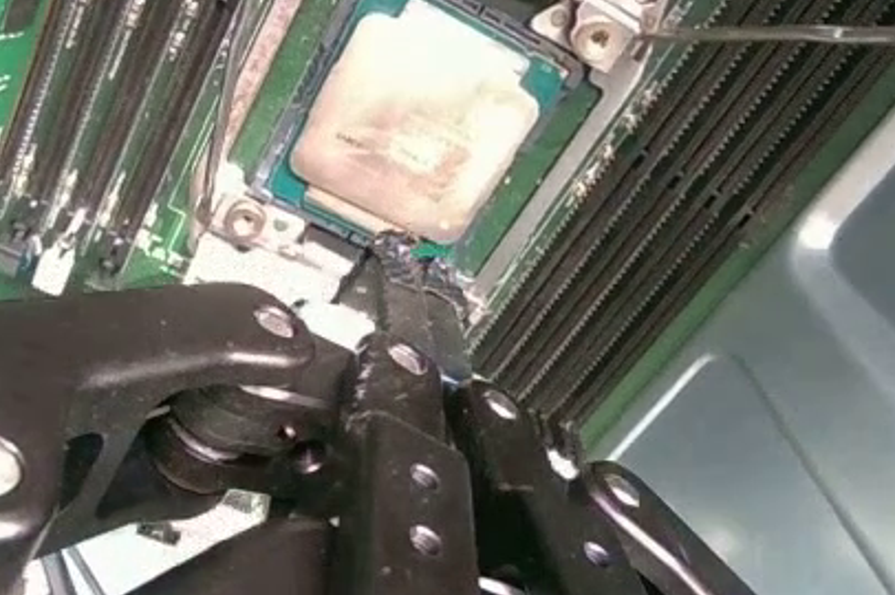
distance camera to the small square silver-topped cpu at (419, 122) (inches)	7
